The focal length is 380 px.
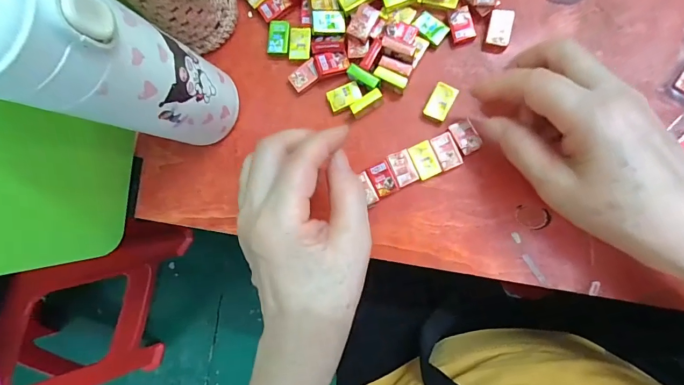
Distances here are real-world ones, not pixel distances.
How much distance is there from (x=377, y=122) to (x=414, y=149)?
0.037 metres

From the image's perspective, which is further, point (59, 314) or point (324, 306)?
point (59, 314)

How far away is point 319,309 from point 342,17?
219 millimetres

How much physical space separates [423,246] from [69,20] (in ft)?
0.786

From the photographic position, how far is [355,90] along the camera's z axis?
0.952 ft

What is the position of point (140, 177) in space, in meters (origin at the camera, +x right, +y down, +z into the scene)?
(-0.168, -0.012, 0.317)

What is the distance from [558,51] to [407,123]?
0.108 metres

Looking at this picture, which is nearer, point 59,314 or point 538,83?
point 538,83

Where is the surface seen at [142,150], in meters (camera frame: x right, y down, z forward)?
(-0.169, -0.036, 0.321)

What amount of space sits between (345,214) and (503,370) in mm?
199

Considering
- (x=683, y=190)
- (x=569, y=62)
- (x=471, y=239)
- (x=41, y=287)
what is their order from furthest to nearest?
1. (x=41, y=287)
2. (x=471, y=239)
3. (x=569, y=62)
4. (x=683, y=190)

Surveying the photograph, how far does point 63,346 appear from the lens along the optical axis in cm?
104.8

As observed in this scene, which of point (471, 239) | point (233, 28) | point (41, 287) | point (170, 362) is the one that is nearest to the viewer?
point (471, 239)

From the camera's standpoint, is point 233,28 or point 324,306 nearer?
point 324,306

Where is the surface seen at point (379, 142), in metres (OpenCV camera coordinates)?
(0.029, -0.038, 0.294)

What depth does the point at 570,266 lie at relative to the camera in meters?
0.272

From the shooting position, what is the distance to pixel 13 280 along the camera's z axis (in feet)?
1.804

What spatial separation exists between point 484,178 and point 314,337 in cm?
16.8

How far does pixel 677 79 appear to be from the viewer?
0.261 metres

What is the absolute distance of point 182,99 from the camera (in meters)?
0.233

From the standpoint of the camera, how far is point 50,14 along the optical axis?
14.2cm

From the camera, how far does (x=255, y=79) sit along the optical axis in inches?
12.07

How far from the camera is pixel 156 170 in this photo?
0.316 m
